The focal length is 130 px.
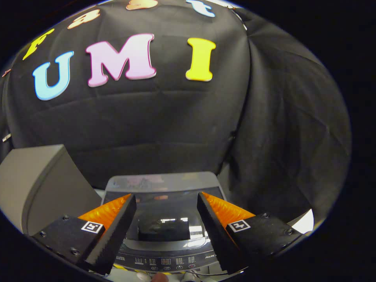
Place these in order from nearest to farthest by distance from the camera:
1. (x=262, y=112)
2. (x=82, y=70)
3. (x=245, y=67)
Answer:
(x=82, y=70) < (x=245, y=67) < (x=262, y=112)

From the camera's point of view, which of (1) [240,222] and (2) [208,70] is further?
(2) [208,70]

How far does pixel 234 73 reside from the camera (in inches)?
19.80

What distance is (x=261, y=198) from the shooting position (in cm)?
61.3

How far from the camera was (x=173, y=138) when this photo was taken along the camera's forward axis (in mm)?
628

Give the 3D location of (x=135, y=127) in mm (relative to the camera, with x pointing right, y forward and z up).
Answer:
(-236, 542, 73)

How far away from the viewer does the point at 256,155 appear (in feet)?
2.189

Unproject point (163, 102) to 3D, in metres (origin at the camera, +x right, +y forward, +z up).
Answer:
(-0.103, 0.514, 0.190)

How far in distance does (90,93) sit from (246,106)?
2.624 ft

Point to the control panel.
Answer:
(164, 261)

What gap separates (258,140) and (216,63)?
0.519m

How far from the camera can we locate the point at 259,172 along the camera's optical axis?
25.51 inches

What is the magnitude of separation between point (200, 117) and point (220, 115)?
0.107 meters

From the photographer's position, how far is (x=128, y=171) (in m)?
0.664

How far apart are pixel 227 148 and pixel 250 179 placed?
0.904ft

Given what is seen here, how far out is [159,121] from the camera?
56.0 cm

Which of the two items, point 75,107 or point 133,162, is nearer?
point 75,107

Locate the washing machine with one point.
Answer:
(164,243)

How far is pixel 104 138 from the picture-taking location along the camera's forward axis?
518 mm
